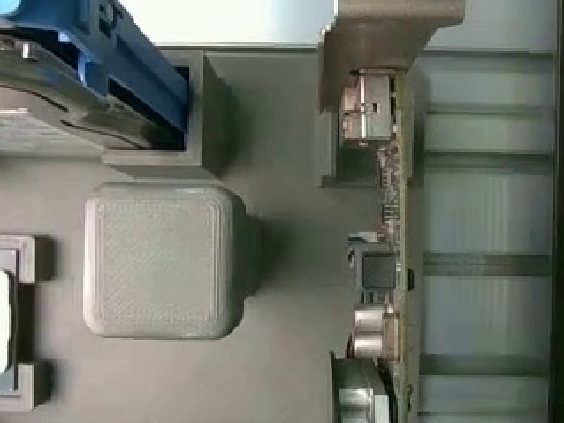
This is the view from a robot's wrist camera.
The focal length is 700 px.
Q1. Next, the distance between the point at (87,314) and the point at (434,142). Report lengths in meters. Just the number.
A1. 0.178

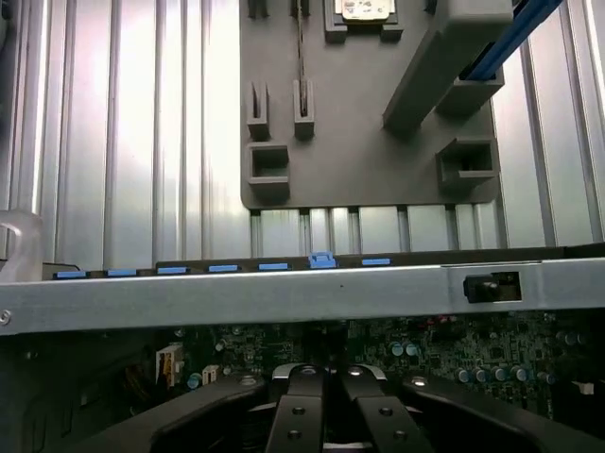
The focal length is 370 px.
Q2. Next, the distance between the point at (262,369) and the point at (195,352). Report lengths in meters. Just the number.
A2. 0.051

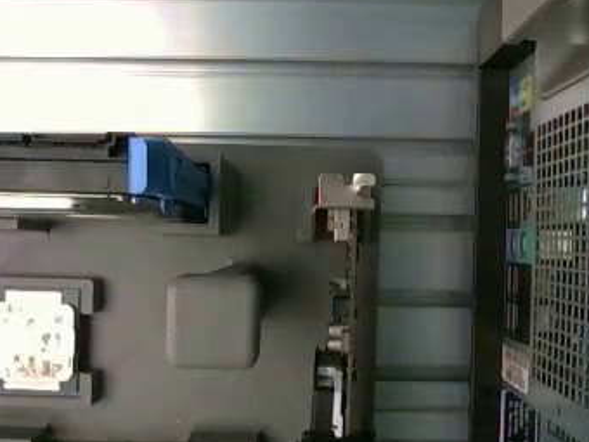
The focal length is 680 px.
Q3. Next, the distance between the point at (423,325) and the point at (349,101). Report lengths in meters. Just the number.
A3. 0.124

